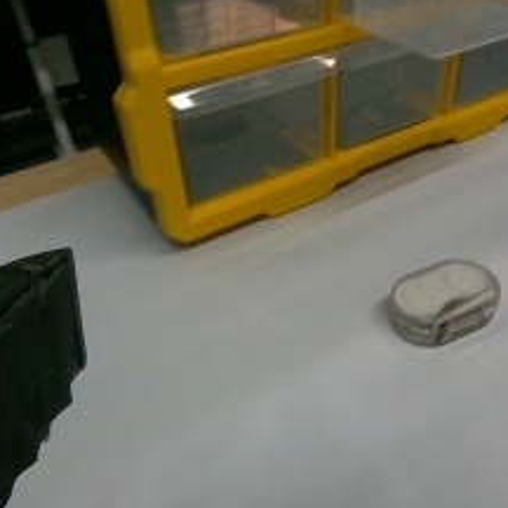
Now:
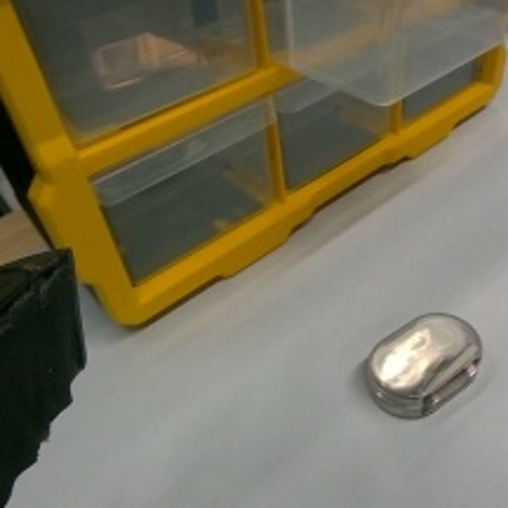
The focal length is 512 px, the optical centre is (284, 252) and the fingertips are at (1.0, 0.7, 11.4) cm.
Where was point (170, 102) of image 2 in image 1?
[245, 40]
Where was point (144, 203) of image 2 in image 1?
[207, 144]
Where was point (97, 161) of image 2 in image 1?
[176, 77]
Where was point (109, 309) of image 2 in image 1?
[163, 220]
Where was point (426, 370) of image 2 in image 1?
[445, 303]
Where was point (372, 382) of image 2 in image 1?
[393, 308]
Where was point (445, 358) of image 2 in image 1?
[463, 296]
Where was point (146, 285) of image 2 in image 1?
[199, 208]
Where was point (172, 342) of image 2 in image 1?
[214, 262]
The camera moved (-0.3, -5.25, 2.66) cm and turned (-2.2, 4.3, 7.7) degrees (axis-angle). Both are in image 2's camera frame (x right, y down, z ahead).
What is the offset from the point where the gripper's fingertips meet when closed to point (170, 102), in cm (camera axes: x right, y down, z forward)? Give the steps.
In image 1: (245, 40)
Lens distortion: small
With the camera's turn undone = (245, 40) rotated by (2.2, -4.3, -7.7) degrees = (175, 24)
Disparity in y = 24 - 102 = -78 px
Pixels from centre = 24 - 252 = -228 px
Depth = (focal length · move down - pixels from centre · move ahead) / disparity = (512 · (-5.25) - (-228) · 2.66) / (-78) = (-2688 - (-606.48)) / (-78) = -2081.52 / (-78) = 26.7 cm
Right of the camera = (x - centre x) · depth / focal length = (170 - 284) · 26.7 / 512 = -5.9 cm
Down from the camera = (y - centre y) · depth / focal length = (102 - 252) · 26.7 / 512 = -7.8 cm
From the fingertips = (right, down, depth) - fingertips = (-5.9, -7.8, 26.7) - (1.0, 0.7, 11.4) = (-6.9, -8.5, 15.3) cm
Would the fingertips close on that exact spot? no
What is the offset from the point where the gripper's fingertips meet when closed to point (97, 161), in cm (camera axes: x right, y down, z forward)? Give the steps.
In image 1: (176, 77)
Lens distortion: small
With the camera's turn undone = (176, 77) rotated by (2.2, -4.3, -7.7) degrees = (109, 70)
Disparity in y = 70 - 161 = -91 px
Pixels from centre = 70 - 252 = -182 px
Depth = (focal length · move down - pixels from centre · move ahead) / disparity = (512 · (-5.25) - (-182) · 2.66) / (-91) = (-2688 - (-484.12)) / (-91) = -2203.88 / (-91) = 24.2 cm
Right of the camera = (x - centre x) · depth / focal length = (97 - 284) · 24.2 / 512 = -8.8 cm
Down from the camera = (y - centre y) · depth / focal length = (161 - 252) · 24.2 / 512 = -4.3 cm
From the fingertips = (right, down, depth) - fingertips = (-8.8, -4.3, 24.2) - (1.0, 0.7, 11.4) = (-9.8, -5.0, 12.8) cm
Would the fingertips close on that exact spot? no
